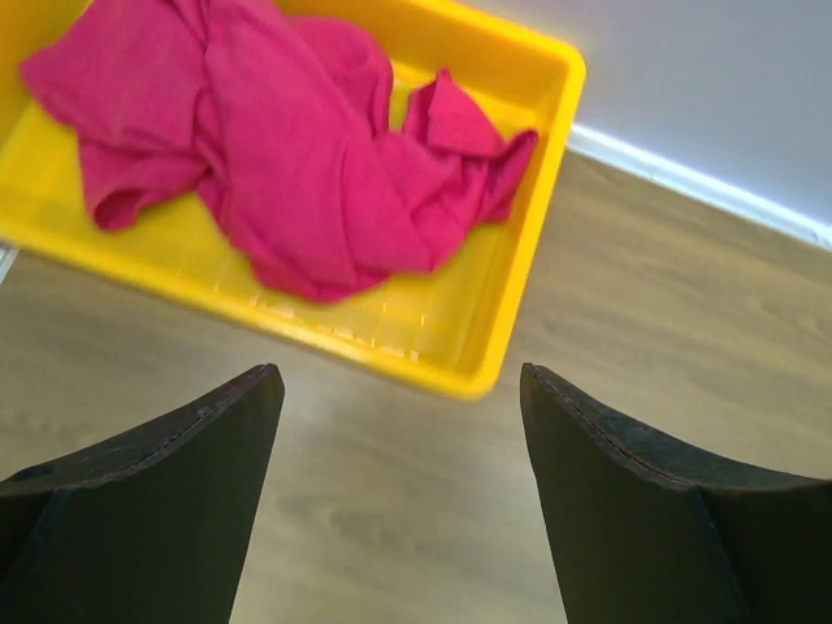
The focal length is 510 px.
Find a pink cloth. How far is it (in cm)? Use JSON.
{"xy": [252, 107], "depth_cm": 31.4}
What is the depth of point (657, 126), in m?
0.381
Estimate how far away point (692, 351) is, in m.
0.374
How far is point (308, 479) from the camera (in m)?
0.327
